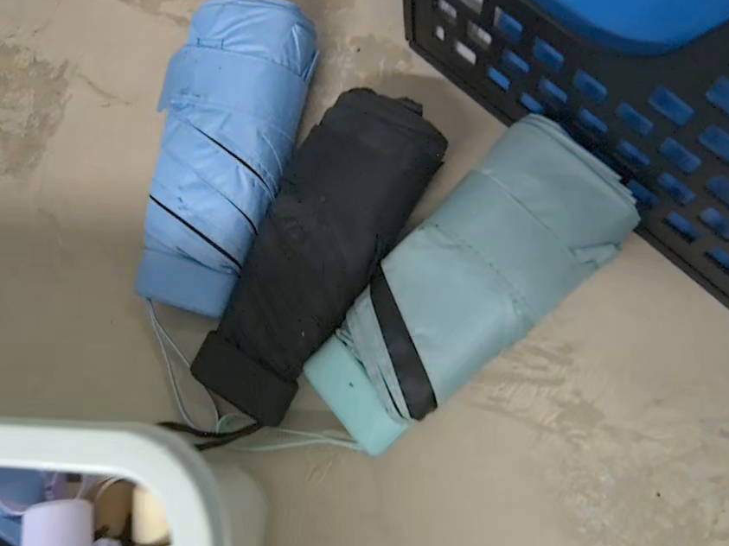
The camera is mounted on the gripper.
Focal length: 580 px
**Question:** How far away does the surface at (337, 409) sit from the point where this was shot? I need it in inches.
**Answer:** About 10.8 inches.

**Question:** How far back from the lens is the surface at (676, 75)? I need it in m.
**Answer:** Roughly 0.206 meters.

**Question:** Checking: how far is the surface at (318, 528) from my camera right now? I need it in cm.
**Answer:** The depth is 28.8 centimeters.

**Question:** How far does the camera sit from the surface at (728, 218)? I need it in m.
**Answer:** Looks like 0.243 meters.

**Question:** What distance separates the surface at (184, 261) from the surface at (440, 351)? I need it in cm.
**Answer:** roughly 13.5 centimeters

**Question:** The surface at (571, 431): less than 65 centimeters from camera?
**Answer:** yes

